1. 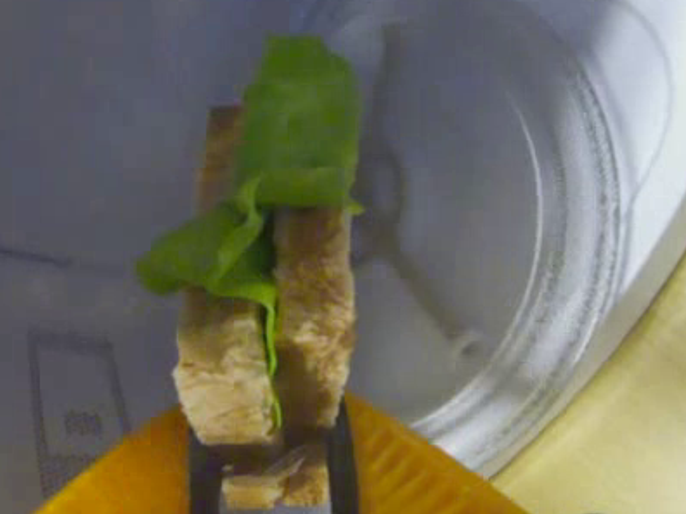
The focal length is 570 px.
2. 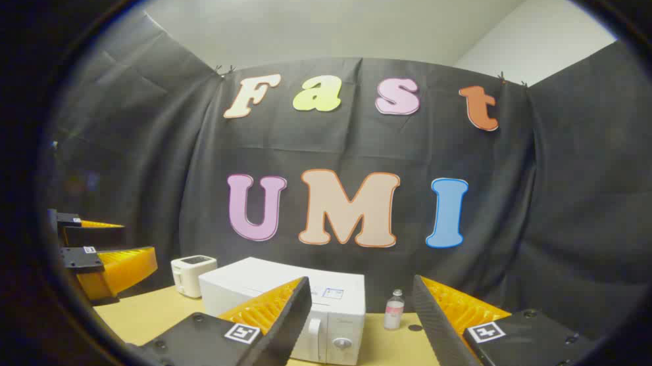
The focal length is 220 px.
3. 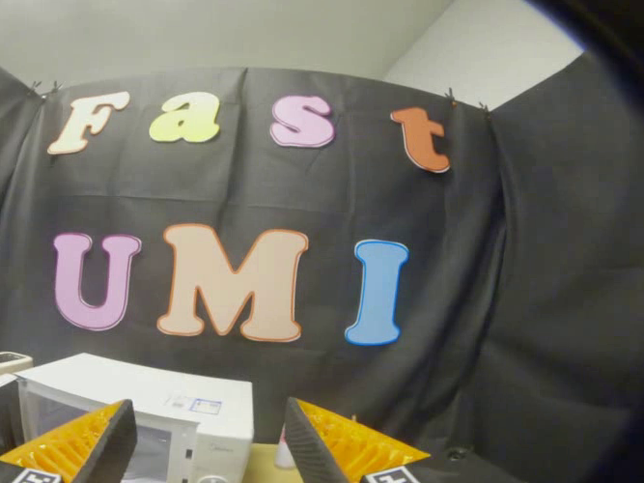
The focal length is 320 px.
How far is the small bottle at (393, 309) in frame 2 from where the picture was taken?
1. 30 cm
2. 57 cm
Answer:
2
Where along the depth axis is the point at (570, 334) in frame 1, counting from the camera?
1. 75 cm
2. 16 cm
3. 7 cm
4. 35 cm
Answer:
2
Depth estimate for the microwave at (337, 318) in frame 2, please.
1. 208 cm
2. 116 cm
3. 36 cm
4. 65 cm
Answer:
3
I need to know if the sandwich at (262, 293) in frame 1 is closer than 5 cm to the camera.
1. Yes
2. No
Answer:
2
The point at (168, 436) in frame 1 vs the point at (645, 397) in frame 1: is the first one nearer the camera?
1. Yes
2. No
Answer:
1
